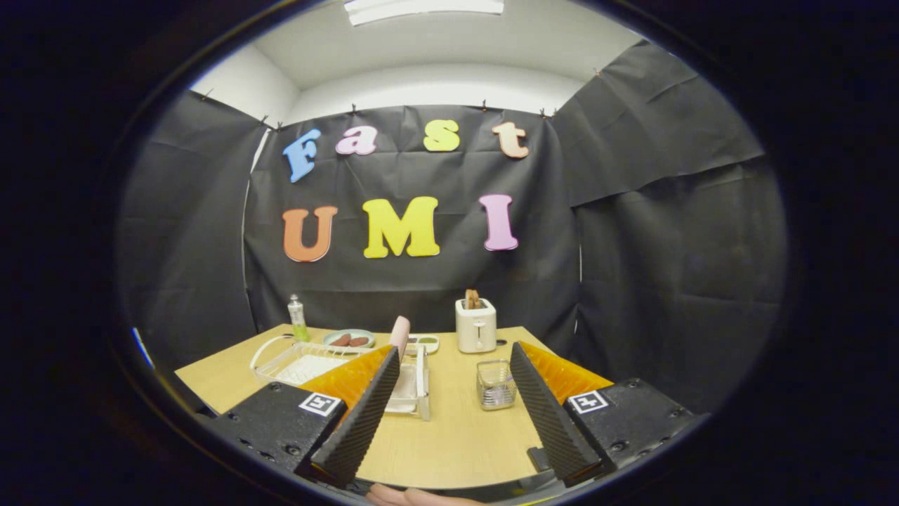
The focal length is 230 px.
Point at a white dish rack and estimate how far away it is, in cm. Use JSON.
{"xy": [307, 359], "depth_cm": 49.0}
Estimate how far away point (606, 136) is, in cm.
69.6
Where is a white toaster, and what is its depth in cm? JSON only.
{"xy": [475, 320], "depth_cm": 65.7}
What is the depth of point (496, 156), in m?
1.045
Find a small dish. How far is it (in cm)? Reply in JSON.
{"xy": [357, 332], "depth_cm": 79.6}
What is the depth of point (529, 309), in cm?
102.5
